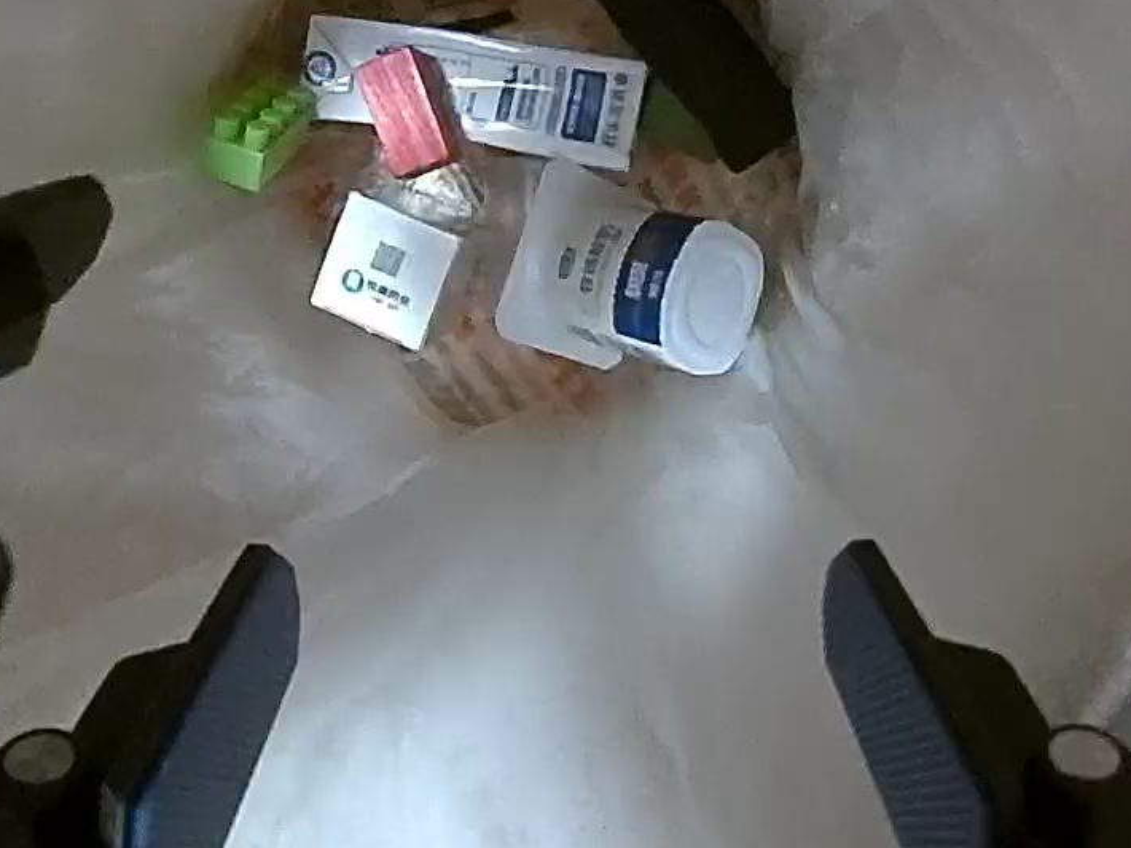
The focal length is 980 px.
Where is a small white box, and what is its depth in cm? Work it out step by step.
Location: (386, 268)
Edges: (328, 247), (439, 295)
Size in the image = √((439 − 328)² + (295 − 247)²) = 121 px
Actual size ≈ 4.3 cm
Depth = focal length × actual size ÷ size in the image = 980 × 4.3 ÷ 121 = 34.8 cm
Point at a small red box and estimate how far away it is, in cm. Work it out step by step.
Location: (403, 88)
Edges: (388, 49), (431, 169)
Size in the image = √((431 − 388)² + (169 − 49)²) = 127 px
Actual size ≈ 4.3 cm
Depth = focal length × actual size ÷ size in the image = 980 × 4.3 ÷ 127 = 33.2 cm
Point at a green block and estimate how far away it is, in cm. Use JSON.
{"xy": [262, 125], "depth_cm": 30.8}
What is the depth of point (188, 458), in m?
0.26
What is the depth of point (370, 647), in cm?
22.2
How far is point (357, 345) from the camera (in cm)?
34.4
